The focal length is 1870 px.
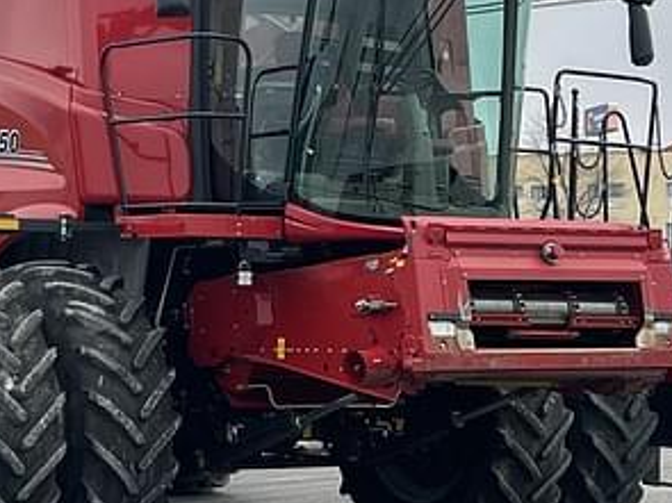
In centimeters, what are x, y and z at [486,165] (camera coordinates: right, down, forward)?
(74, -43, 925)

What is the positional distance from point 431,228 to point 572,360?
0.90 meters

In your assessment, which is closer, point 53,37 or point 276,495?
point 53,37

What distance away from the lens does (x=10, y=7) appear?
395 inches

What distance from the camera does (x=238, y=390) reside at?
9.21 metres

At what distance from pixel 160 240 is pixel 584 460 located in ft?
8.79

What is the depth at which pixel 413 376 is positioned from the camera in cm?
816

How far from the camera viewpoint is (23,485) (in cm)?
798

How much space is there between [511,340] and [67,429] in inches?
80.1

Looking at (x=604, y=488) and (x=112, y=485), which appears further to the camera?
(x=604, y=488)

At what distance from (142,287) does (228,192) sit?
654 millimetres

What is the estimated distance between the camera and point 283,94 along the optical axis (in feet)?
29.4

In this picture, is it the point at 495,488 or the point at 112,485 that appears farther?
the point at 495,488

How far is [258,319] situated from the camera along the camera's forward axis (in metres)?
8.93

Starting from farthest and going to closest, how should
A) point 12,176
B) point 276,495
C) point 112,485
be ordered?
point 276,495, point 12,176, point 112,485

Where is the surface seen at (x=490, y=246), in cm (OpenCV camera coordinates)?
(69, -2, 844)

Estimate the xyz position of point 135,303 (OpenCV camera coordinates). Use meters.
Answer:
(-0.92, 0.24, 8.50)

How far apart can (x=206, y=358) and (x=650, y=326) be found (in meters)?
2.15

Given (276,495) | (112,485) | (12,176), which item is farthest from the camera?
(276,495)

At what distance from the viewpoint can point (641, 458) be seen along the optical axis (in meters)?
10.2

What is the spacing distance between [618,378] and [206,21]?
266cm

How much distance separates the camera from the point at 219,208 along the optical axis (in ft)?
29.6

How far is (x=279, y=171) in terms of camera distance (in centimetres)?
891
